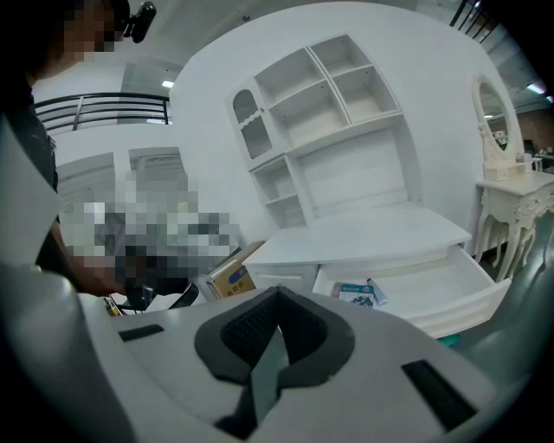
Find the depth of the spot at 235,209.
About 143.3 centimeters
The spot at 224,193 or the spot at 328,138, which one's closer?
The spot at 328,138
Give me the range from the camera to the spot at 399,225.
About 46.2 centimeters
